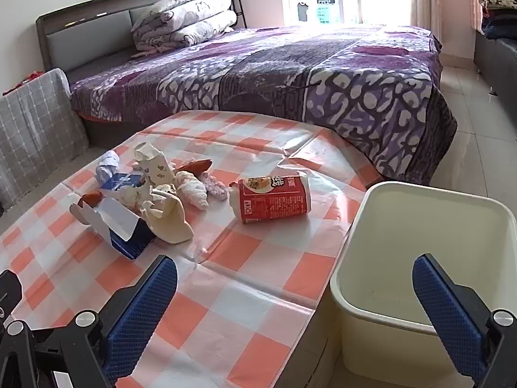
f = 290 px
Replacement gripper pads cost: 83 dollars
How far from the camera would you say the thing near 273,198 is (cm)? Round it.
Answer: 35 cm
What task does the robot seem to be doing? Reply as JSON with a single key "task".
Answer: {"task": "clearing rubbish off the table into the bin"}
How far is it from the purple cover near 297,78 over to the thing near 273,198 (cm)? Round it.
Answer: 41 cm
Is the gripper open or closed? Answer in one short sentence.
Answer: The gripper is open.
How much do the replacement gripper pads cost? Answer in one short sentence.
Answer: They cost 83 dollars.
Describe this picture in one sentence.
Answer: A gripper with blue pads is over a table with a red and white checked cover, where a red can and a pile of crumpled scraps lie near a cream-coloured bin, with a bed under a purple patterned cover behind.
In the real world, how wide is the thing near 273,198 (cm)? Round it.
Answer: 5 cm
